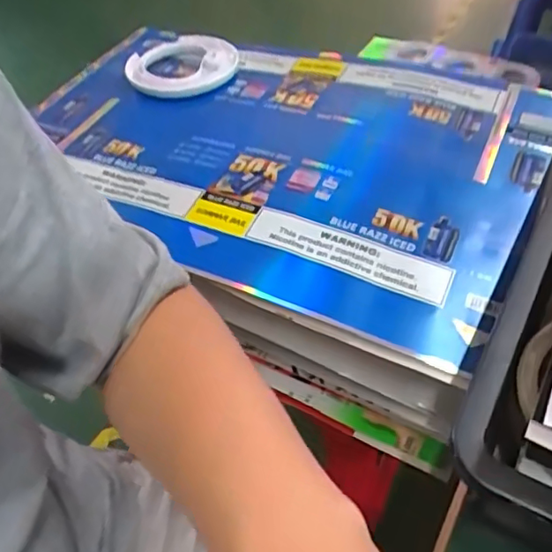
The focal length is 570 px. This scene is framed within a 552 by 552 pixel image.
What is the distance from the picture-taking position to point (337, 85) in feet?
2.078

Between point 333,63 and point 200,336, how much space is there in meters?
0.452

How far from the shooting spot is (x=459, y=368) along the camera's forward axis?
42.1 centimetres

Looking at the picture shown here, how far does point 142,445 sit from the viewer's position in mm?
323

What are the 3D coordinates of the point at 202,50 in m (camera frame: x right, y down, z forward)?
(-0.090, -0.275, 0.692)

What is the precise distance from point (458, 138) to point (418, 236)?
0.141 meters

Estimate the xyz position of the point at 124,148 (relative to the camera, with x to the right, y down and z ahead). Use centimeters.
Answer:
(-15.9, -13.4, 59.5)

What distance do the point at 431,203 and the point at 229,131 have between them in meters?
0.256

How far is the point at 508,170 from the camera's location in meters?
0.551

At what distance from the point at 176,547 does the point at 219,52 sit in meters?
0.536

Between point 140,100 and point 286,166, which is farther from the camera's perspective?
point 140,100

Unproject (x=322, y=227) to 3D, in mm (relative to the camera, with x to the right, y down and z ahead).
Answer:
(41, -43, 497)

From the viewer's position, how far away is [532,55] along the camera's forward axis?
5.112 ft

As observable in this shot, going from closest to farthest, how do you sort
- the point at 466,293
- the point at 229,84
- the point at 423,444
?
the point at 466,293
the point at 423,444
the point at 229,84

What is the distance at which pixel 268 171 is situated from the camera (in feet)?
1.797

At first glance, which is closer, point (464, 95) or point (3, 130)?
point (3, 130)

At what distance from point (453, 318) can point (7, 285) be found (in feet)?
1.042

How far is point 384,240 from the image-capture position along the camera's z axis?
49.4 centimetres

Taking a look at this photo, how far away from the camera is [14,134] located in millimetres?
259

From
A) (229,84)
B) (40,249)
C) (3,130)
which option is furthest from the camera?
(229,84)

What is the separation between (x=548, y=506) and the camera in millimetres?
257

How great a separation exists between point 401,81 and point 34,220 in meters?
0.481

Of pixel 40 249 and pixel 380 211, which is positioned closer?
pixel 40 249
